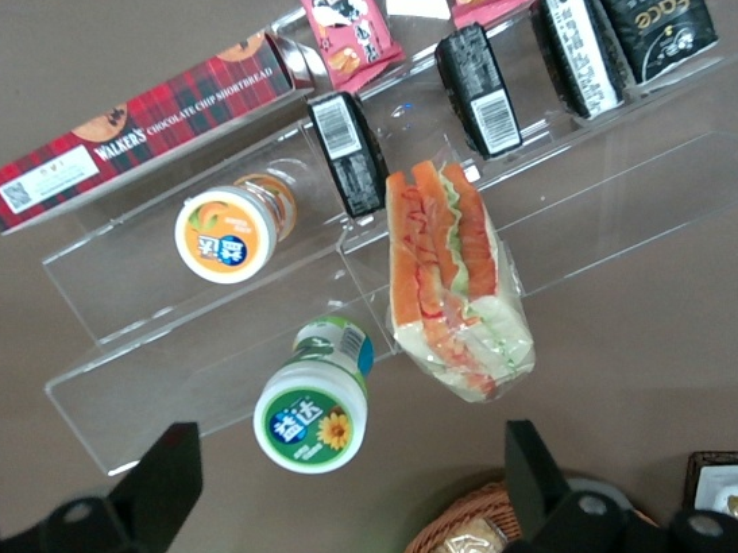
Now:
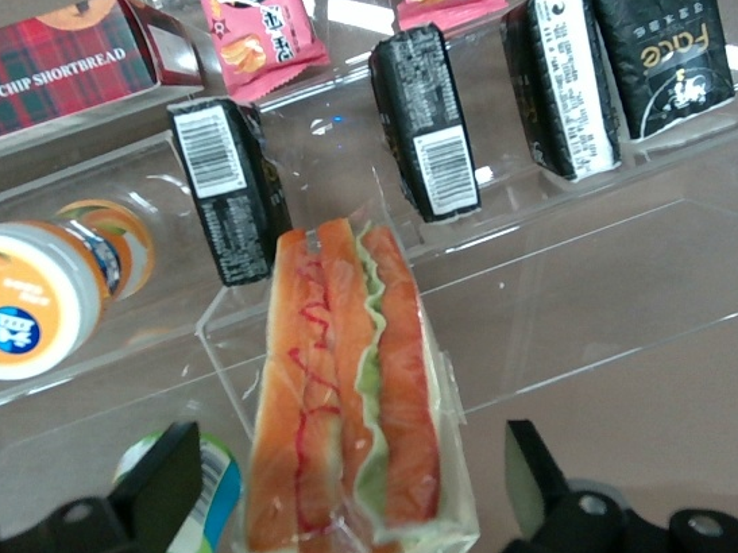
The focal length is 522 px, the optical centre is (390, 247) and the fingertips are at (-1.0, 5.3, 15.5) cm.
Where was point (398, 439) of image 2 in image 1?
[473, 267]
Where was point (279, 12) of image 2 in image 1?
[367, 26]
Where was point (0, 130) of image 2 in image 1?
[198, 132]
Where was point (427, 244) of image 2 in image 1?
[487, 175]
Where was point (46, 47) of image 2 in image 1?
[223, 74]
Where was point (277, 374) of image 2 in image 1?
[399, 247]
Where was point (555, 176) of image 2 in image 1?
[578, 118]
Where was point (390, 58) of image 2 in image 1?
[449, 49]
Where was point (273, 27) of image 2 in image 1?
[363, 38]
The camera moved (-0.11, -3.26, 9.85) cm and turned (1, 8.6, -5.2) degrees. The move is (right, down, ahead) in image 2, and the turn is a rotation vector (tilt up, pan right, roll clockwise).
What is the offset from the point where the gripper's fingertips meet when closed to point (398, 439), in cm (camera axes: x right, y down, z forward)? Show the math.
Match in image 1: (473, 267)
Lens distortion: small
Without the rotation = (473, 267) rotated by (-1, -8.6, 5.2) degrees = (392, 280)
Parallax in y = 280 − 439 = -159 px
Pixels from centre = 280 − 247 = 33 px
Depth = (focal length × move down − pixels from centre × move ahead) ÷ parallax = (522 × (-3.26) − 33 × 9.85) ÷ (-159) = (-1701.72 − 325.05) ÷ (-159) = -2026.77 ÷ (-159) = 12.7 cm
Right of the camera = (x − centre x) × depth ÷ focal length = (398 − 390) × 12.7 ÷ 522 = 0.2 cm
Down from the camera = (y − centre y) × depth ÷ focal length = (439 − 247) × 12.7 ÷ 522 = 4.7 cm
From the fingertips = (right, down, depth) − fingertips = (0.2, 4.7, 12.7) − (-1.0, 5.3, 15.5) = (1.2, -0.6, -2.8) cm
Between the fingers? maybe
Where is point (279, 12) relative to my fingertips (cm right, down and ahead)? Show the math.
Match in image 1: (367, 26)
Lens distortion: small
Without the rotation = (367, 26) rotated by (-1, -8.6, 5.2) degrees = (308, 29)
Parallax in x = 308 − 279 = 29 px
Pixels from centre = 308 − 390 = -82 px
Depth = (focal length × move right − pixels from centre × move ahead) ÷ parallax = (522 × (-0.11) − (-82) × 9.85) ÷ 29 = (-57.42 − (-807.7)) ÷ 29 = 750.28 ÷ 29 = 25.9 cm
Right of the camera = (x − centre x) × depth ÷ focal length = (279 − 390) × 25.9 ÷ 522 = -5.5 cm
Down from the camera = (y − centre y) × depth ÷ focal length = (12 − 247) × 25.9 ÷ 522 = -11.7 cm
From the fingertips = (right, down, depth) − fingertips = (-5.5, -11.7, 25.9) − (-1.0, 5.3, 15.5) = (-4.5, -17.0, 10.4) cm
Between the fingers? no
